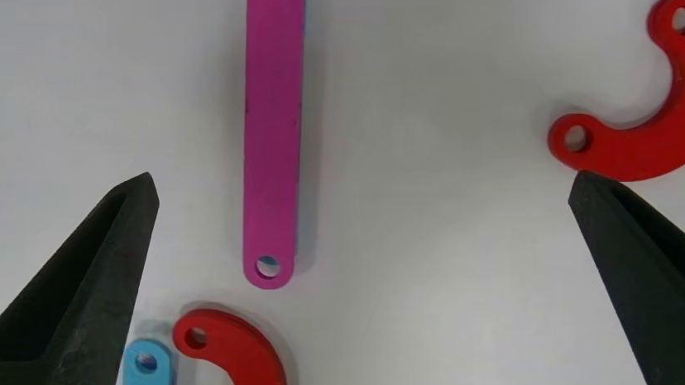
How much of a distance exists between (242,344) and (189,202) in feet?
0.201

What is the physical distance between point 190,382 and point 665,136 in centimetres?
20.9

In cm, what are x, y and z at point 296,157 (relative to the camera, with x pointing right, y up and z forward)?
(-1.7, 1.3, 19.3)

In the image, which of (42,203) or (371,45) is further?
(42,203)

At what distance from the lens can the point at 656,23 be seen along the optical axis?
0.186m

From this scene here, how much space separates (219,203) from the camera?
0.696 feet

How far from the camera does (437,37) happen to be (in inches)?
7.70

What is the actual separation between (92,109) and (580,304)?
0.206m

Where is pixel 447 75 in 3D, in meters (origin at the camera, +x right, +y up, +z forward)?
(0.038, 0.043, 0.197)

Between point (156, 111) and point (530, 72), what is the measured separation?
14.2cm

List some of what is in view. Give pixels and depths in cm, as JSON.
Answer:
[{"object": "red curve", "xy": [671, 107], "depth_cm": 19.0}]

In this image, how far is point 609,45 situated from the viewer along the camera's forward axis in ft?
0.628

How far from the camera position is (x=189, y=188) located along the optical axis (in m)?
0.212

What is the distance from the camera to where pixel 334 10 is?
0.646 feet

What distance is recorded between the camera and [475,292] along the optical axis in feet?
0.688

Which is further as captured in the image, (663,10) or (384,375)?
(384,375)

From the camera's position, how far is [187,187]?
0.696 feet
